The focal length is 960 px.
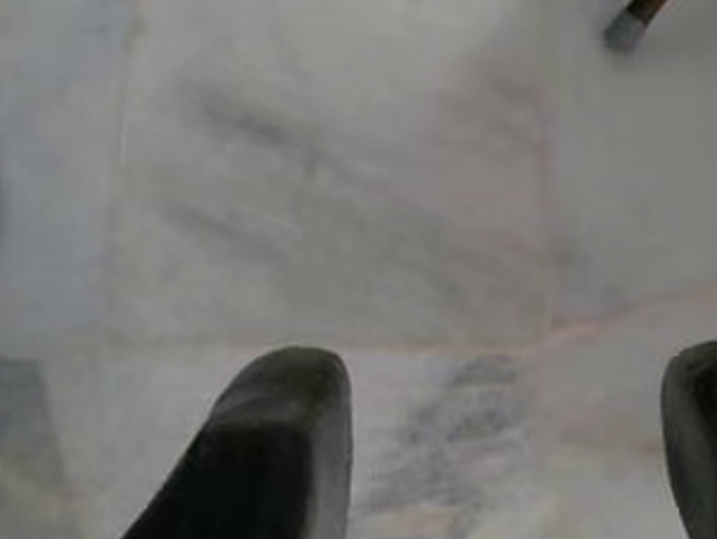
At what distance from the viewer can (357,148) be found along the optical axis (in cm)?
73.8

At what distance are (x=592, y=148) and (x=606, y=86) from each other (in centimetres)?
5.3

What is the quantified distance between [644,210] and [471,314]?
160mm

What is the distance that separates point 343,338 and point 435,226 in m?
0.110

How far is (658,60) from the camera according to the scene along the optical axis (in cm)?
77.0

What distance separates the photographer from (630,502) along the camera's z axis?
69.2cm

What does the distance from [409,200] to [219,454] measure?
0.667 metres

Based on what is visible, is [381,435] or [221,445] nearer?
[221,445]

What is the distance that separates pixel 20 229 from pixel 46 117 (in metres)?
0.088

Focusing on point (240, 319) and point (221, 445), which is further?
point (240, 319)

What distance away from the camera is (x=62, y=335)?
70.6cm

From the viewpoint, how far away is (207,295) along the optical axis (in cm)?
71.3

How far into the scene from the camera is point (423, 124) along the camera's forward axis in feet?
2.442

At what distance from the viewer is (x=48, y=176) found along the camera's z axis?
0.727 m

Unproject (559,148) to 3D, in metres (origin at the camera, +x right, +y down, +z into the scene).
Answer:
(0.154, -0.093, 0.746)

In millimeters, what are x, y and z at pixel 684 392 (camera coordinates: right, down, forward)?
(31, 12, 90)

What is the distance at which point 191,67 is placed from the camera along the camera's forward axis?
74.8cm

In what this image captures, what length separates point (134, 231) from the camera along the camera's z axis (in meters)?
0.721

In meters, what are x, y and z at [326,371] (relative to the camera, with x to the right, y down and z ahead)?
(-0.003, 0.010, 0.092)

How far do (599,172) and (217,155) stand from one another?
0.960 feet
